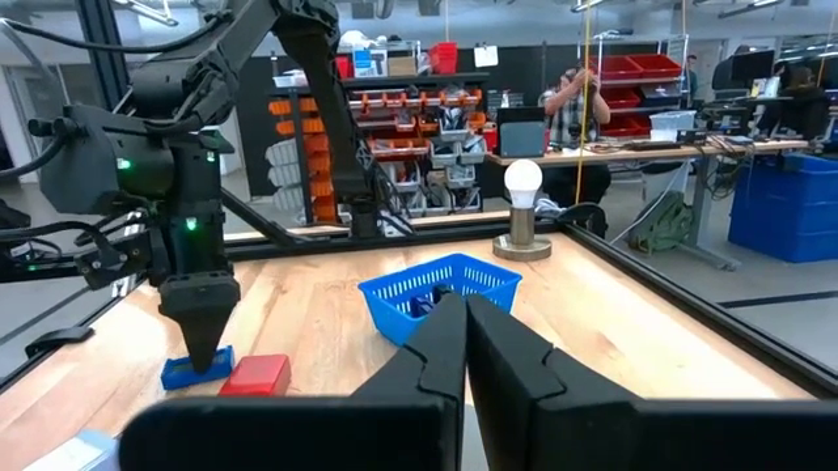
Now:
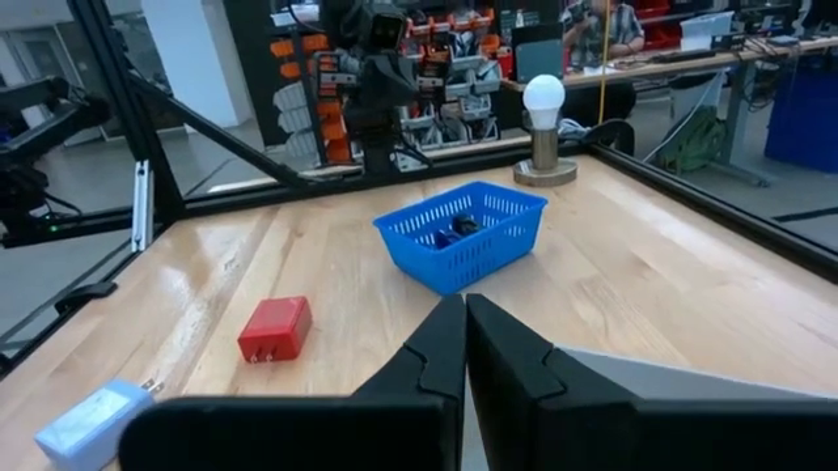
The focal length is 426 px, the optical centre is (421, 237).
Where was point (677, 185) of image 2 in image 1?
[641, 268]
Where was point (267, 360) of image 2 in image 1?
hidden
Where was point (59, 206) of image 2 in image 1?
[41, 245]
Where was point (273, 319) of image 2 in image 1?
[254, 377]
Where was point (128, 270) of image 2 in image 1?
[107, 316]
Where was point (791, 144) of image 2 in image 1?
[752, 232]
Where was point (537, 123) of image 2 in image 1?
[516, 202]
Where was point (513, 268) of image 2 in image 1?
hidden
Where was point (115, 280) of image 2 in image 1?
[92, 326]
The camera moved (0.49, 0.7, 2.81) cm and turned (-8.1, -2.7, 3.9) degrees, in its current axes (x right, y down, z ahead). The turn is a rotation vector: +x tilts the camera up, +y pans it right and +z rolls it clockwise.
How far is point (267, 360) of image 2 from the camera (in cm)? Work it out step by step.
In image 1: hidden, so can't triangulate
Estimated depth ≈ 34.9 cm
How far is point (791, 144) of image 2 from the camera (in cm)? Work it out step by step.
In image 1: (752, 232)
Lens distortion: small
Corrected for the turn = (752, 232) rotated by (8.1, 2.7, -3.9) degrees = (788, 145)
Shift in x = 788 - 791 = -3 px, too small to triangulate
Estimated depth ≈ 245.6 cm
